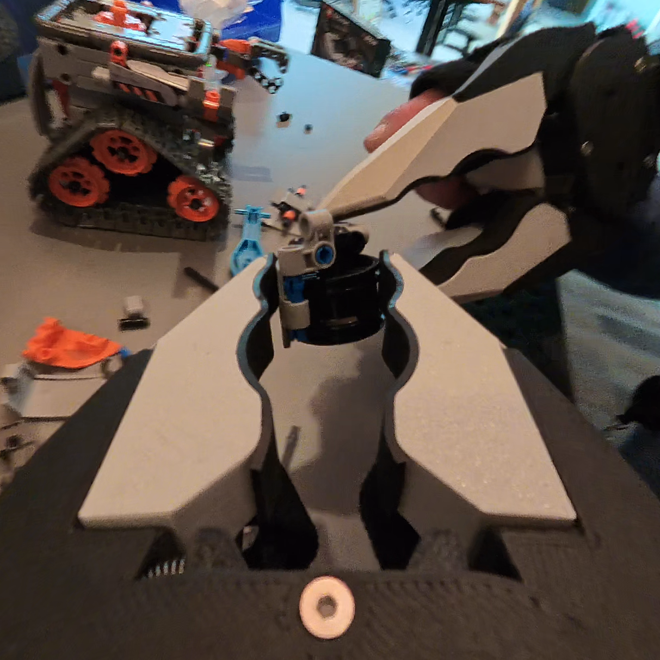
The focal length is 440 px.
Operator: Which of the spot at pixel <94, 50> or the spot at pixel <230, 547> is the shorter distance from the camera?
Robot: The spot at pixel <230, 547>
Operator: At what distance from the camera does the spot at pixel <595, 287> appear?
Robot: Roughly 246.8 centimeters
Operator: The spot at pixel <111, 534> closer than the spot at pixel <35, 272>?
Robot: Yes
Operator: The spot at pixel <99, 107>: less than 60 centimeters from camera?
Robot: Yes
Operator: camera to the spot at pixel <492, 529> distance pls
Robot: Roughly 6.3 centimeters
